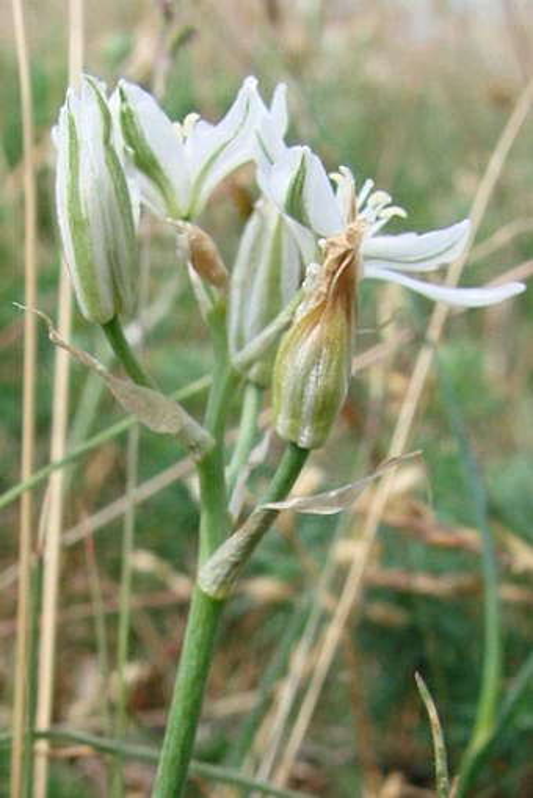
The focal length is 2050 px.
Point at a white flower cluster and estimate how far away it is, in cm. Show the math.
Position in the image: (187, 181)
Opposite edges: (58, 162), (522, 287)
Apparent size = sqrt((522 - 58)**2 + (287 - 162)**2) = 481 px
Physical size ~ 4.0 cm
Depth = focal length * physical size / apparent size = 2050 * 4.0 / 481 = 17.0 cm
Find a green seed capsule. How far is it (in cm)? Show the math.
Position in the image: (319, 348)
Opposite edges: (297, 442), (350, 226)
Apparent size = sqrt((350 - 297)**2 + (442 - 226)**2) = 222 px
Physical size ~ 1.8 cm
Depth = focal length * physical size / apparent size = 2050 * 1.8 / 222 = 16.6 cm
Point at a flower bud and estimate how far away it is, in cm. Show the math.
Position in the image: (96, 206)
Opposite edges: (83, 80), (108, 319)
Apparent size = sqrt((108 - 83)**2 + (319 - 80)**2) = 240 px
Physical size ~ 2.0 cm
Depth = focal length * physical size / apparent size = 2050 * 2.0 / 240 = 17.1 cm
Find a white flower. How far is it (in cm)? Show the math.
Position in the image: (373, 209)
Opposite edges: (257, 159), (502, 300)
Apparent size = sqrt((502 - 257)**2 + (300 - 159)**2) = 283 px
Physical size ~ 2.4 cm
Depth = focal length * physical size / apparent size = 2050 * 2.4 / 283 = 17.4 cm
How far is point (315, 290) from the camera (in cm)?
16.5
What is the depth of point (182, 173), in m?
0.179
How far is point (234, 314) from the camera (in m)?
0.178
